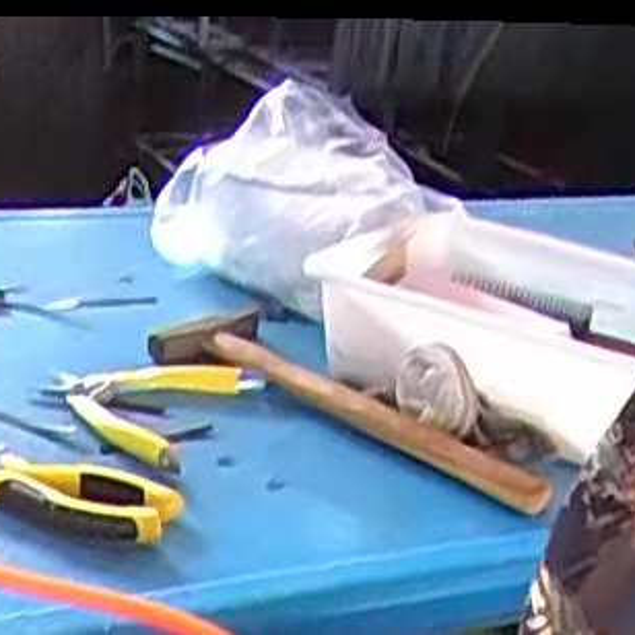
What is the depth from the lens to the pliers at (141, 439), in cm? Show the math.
Edge pixels: (47, 390), (266, 383)
Actual size across the view ≈ 13.1 cm
Apparent size = √((266 − 47)² + (390 − 383)²) = 219 px
Focal length ≈ 1190 px
Distance from the camera = focal length × actual size / apparent size = 1190 × 13.1 / 219 = 71.2 cm
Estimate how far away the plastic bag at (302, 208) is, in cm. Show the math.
Edge pixels: (170, 263), (360, 114)
Actual size across the view ≈ 19.0 cm
Apparent size = √((360 − 170)² + (263 − 114)²) = 241 px
Distance from the camera = focal length × actual size / apparent size = 1190 × 19.0 / 241 = 93.8 cm
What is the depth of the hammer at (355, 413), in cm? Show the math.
Edge pixels: (155, 330), (552, 494)
Actual size across the view ≈ 26.9 cm
Apparent size = √((552 − 155)² + (494 − 330)²) = 430 px
Distance from the camera = focal length × actual size / apparent size = 1190 × 26.9 / 430 = 74.4 cm
